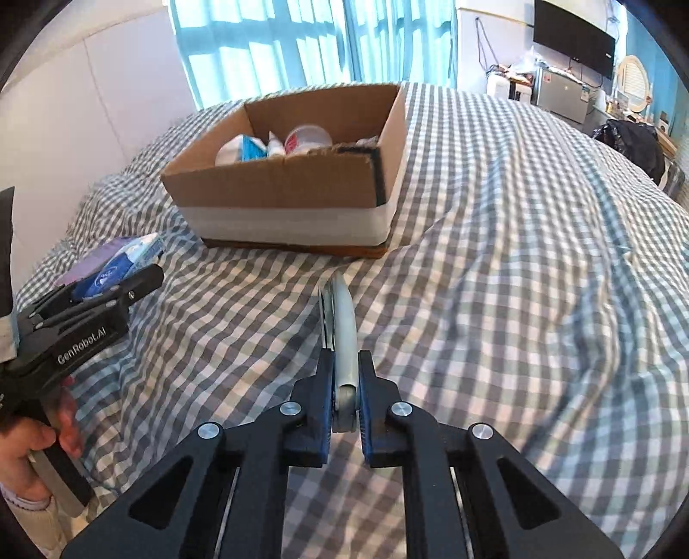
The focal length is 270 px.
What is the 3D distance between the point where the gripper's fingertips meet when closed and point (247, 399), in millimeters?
83

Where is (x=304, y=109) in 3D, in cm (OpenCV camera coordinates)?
(-5.2, -23.7, 28.8)

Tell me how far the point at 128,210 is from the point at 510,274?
56.6 cm

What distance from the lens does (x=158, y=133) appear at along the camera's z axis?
0.58m

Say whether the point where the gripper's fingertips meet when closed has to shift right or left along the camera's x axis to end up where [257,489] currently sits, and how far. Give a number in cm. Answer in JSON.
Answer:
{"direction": "left", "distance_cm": 2.0}

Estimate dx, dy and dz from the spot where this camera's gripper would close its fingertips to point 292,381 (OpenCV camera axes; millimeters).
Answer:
(-37, 26, 41)

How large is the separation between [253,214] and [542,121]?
559 millimetres

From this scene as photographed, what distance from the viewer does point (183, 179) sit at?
0.635ft

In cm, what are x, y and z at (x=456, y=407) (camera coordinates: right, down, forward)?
(6.5, 6.9, 13.3)

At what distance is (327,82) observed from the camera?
1.51m

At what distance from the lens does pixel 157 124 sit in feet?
1.84

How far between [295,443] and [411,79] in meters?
2.54

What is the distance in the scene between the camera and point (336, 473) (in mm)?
122

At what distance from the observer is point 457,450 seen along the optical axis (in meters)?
0.06

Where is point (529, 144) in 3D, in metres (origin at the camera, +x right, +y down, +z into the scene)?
(0.293, -0.229, 0.297)

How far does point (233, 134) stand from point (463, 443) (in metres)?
0.39

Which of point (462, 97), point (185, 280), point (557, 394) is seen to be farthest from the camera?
point (462, 97)

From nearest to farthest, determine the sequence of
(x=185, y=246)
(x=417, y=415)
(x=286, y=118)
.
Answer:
(x=417, y=415)
(x=185, y=246)
(x=286, y=118)

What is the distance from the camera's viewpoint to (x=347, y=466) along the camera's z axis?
125mm

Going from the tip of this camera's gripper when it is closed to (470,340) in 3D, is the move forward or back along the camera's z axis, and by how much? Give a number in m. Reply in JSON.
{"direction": "forward", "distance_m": 0.033}

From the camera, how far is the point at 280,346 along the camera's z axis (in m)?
0.19

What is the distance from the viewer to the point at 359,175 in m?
0.16

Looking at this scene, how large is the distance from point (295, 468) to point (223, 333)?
118 mm

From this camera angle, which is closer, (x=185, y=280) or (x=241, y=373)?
(x=241, y=373)

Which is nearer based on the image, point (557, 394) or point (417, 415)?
point (417, 415)

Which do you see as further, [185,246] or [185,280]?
[185,246]

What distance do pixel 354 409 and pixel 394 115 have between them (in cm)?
21.4
